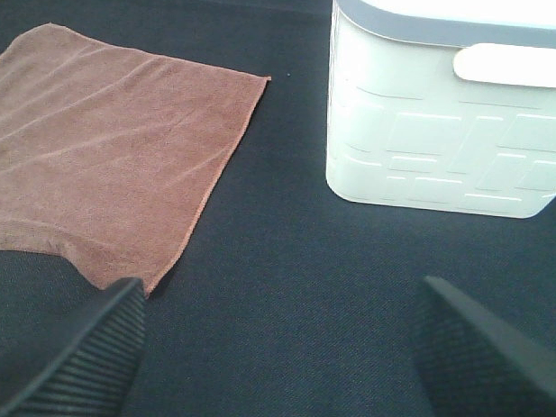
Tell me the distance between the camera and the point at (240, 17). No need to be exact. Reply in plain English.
In this image, the depth of the point at (240, 17) is roughly 64 cm.
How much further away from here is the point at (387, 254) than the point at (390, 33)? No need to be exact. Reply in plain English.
Taking the point at (390, 33) as the reference, the point at (387, 254) is farther away by 15 cm.
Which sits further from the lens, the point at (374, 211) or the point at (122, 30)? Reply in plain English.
Depth comparison of the point at (122, 30) and the point at (374, 211): the farther is the point at (122, 30).
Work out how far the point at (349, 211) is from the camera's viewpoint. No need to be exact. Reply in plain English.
The point at (349, 211) lies at roughly 44 cm from the camera.
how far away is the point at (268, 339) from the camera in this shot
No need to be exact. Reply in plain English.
The camera sees the point at (268, 339) at a depth of 36 cm.
